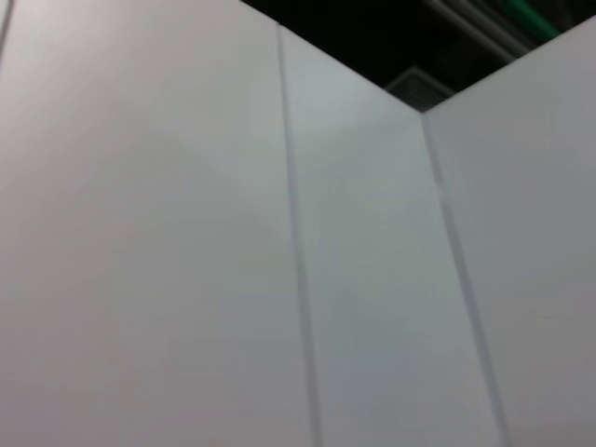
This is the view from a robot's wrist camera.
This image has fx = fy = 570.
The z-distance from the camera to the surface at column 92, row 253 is 0.580 m.
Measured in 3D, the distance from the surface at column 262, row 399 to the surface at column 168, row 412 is 0.117 m.
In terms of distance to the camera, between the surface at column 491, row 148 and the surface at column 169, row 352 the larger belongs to the surface at column 491, row 148.
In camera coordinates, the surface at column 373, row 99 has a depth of 1.089 m.
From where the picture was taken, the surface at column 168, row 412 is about 0.562 m away.
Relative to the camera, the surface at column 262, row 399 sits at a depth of 0.637 m.
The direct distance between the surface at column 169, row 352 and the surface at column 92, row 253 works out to 0.128 m.
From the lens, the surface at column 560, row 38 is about 1.021 m away.
